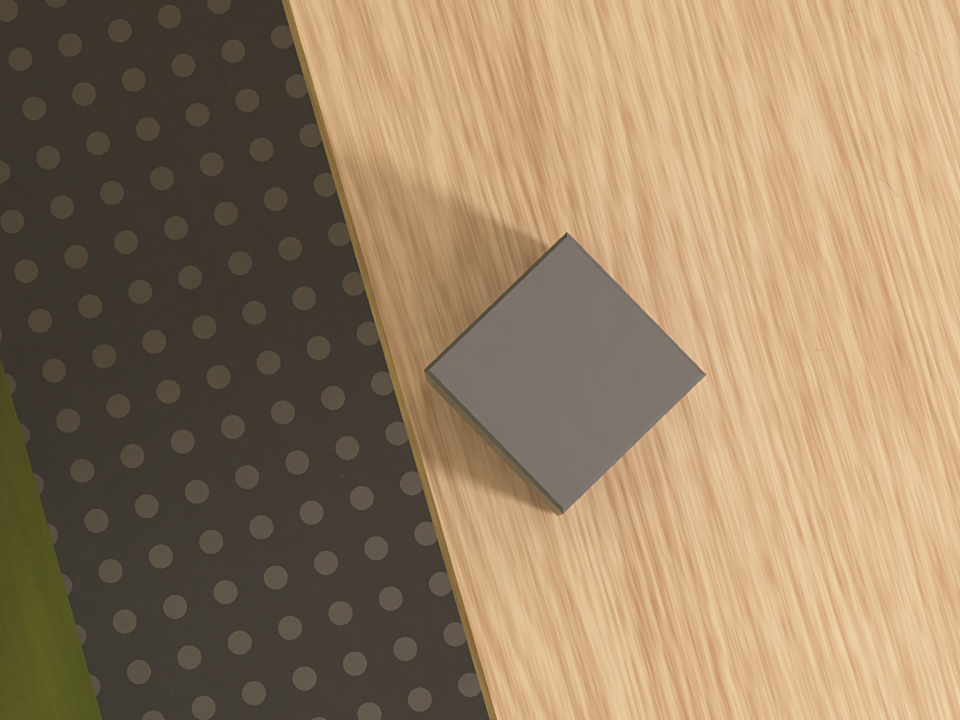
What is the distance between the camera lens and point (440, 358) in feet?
2.367

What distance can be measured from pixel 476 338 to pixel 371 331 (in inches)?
30.48

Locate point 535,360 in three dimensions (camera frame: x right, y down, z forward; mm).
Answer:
(14, 0, 721)

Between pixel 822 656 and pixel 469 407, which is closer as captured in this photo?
pixel 469 407

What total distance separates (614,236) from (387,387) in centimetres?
72.4

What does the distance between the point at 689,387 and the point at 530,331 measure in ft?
0.141

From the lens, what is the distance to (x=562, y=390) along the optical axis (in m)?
0.721

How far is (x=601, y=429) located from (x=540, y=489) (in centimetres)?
2.2

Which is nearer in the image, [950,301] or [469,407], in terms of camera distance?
[469,407]

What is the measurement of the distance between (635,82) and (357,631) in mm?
746

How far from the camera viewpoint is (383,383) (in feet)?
4.894

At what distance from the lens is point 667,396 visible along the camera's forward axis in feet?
2.365

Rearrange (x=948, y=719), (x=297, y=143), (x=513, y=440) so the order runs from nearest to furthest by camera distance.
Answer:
(x=513, y=440)
(x=948, y=719)
(x=297, y=143)

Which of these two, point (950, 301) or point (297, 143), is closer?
point (950, 301)

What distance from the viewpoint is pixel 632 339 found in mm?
722

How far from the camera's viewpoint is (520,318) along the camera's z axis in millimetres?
722

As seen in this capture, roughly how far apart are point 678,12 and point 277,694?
76.9cm

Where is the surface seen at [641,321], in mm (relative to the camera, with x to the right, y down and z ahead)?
(41, -10, 722)

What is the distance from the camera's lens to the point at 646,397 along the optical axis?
0.721 m

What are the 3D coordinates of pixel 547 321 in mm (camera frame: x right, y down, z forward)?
(17, -10, 722)

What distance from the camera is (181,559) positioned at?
148.6 centimetres

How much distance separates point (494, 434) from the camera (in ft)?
2.362

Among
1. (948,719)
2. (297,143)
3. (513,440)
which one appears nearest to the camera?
(513,440)
